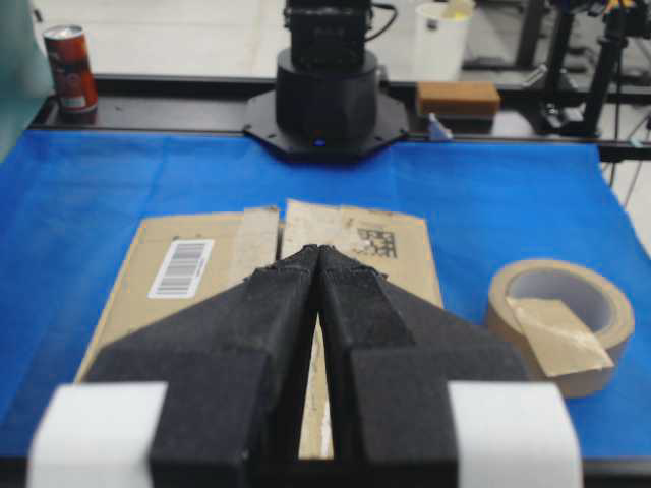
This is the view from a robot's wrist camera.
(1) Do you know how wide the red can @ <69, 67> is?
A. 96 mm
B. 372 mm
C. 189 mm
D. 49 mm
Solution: D
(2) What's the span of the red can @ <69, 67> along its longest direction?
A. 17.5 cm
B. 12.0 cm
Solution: B
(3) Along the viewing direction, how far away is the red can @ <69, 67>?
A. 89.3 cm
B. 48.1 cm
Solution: A
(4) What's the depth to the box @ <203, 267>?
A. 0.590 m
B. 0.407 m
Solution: B
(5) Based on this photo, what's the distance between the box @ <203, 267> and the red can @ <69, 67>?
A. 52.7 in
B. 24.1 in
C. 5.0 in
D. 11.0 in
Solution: B
